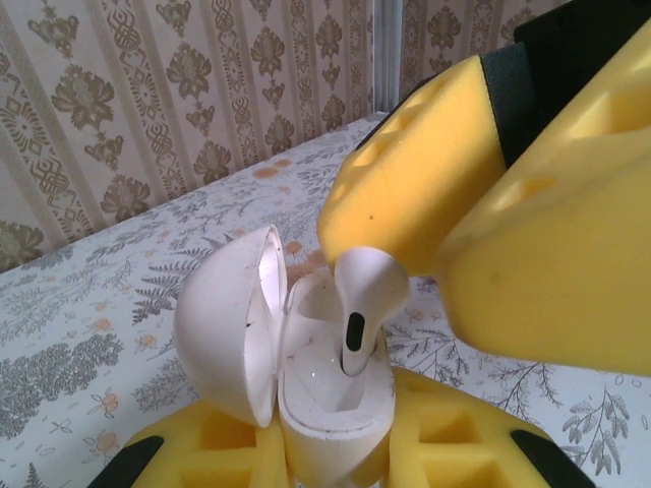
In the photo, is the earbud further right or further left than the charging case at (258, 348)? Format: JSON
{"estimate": "right"}
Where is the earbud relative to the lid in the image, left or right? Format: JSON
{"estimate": "right"}
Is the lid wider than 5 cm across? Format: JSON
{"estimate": false}
